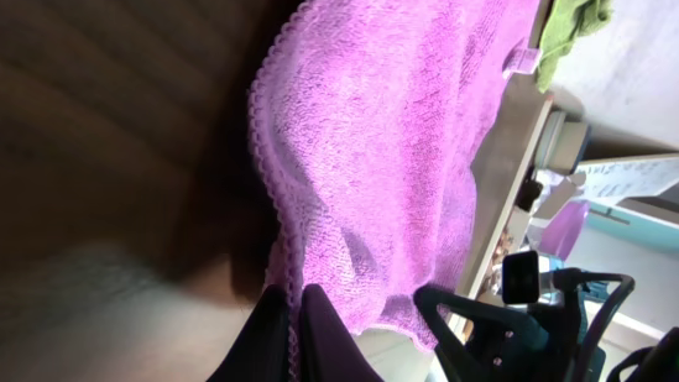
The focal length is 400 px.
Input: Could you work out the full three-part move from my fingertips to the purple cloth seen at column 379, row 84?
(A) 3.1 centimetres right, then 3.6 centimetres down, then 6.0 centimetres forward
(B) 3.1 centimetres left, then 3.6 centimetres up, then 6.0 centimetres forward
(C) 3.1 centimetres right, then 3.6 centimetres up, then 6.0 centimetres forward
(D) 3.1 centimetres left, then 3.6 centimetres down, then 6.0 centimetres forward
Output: (C)
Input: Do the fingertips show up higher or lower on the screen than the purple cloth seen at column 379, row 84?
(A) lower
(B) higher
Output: (A)
